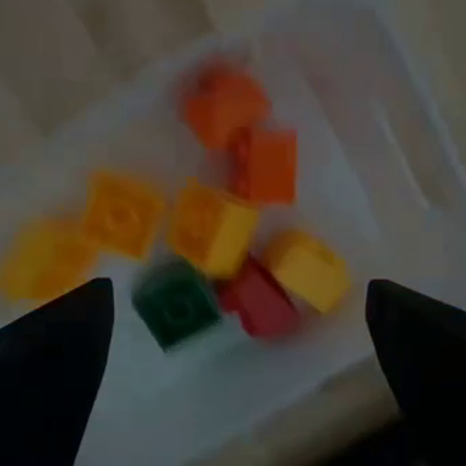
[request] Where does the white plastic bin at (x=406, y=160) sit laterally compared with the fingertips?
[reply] That's 9.1 cm right.
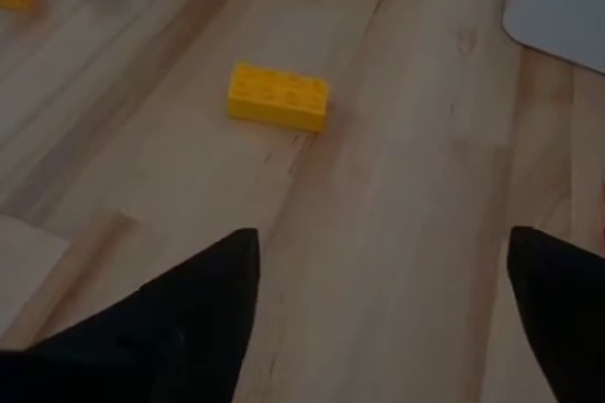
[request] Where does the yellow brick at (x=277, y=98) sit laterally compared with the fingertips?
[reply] That's 5.5 cm left.
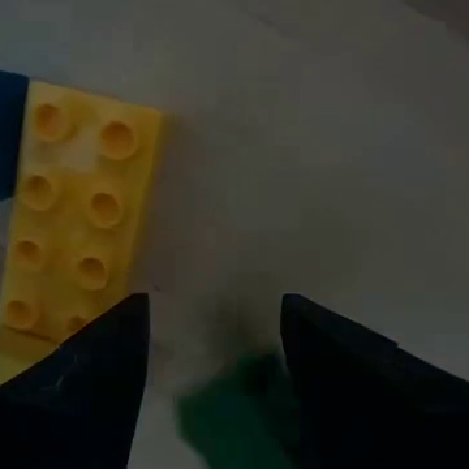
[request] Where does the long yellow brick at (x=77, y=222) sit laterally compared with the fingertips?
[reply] That's 3.5 cm left.
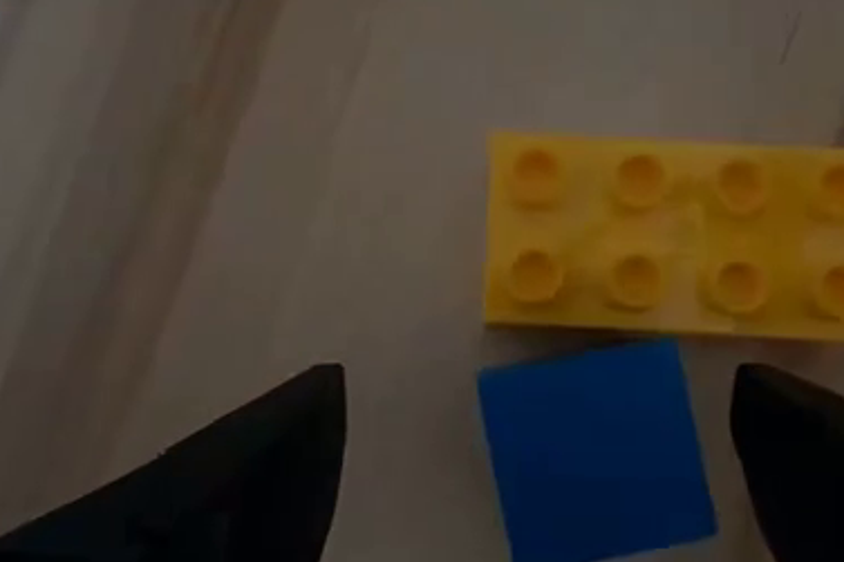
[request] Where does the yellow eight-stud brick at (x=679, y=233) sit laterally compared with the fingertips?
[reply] That's 2.2 cm right.
